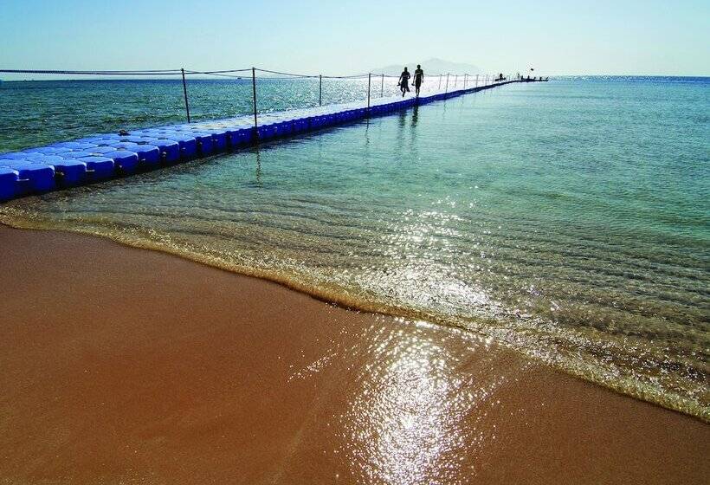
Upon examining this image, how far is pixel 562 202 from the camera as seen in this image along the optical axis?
6879 mm

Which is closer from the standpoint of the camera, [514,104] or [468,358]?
[468,358]

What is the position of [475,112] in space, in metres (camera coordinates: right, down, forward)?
(7.24, -7.81, 22.95)

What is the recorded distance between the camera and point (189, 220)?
568cm

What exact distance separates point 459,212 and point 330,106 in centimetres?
1467

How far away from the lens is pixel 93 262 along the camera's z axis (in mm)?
4352

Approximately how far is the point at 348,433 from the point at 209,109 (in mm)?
29166

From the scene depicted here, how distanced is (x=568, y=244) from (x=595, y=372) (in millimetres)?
2545

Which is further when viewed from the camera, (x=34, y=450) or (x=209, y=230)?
(x=209, y=230)

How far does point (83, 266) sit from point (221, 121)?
995cm

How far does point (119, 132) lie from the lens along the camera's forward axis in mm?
10484

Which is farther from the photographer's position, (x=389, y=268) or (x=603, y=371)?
(x=389, y=268)

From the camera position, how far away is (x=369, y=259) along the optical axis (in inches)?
180

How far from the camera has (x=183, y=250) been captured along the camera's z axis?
15.5 ft

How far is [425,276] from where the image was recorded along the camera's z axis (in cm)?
420

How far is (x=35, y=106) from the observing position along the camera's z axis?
26078mm

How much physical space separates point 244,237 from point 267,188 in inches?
97.7

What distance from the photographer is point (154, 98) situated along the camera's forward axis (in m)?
38.6

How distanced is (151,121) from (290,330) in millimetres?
20419

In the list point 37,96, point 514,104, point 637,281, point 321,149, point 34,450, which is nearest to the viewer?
point 34,450

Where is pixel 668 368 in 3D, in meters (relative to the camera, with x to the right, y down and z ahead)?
(2.49, 1.00, 3.04)

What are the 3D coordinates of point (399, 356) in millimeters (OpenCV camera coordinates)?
(353, 901, 3029)

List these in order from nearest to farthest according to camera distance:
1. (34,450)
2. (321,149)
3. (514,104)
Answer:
1. (34,450)
2. (321,149)
3. (514,104)
